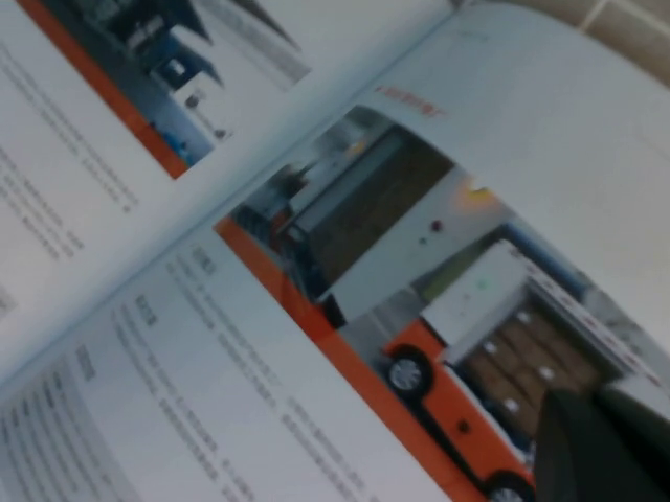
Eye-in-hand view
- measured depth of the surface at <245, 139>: 28.2 centimeters
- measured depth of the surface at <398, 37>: 29.2 centimeters
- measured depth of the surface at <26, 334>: 26.7 centimeters
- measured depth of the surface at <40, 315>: 26.8 centimeters
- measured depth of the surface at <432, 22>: 29.3 centimeters
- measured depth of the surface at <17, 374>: 26.5 centimeters
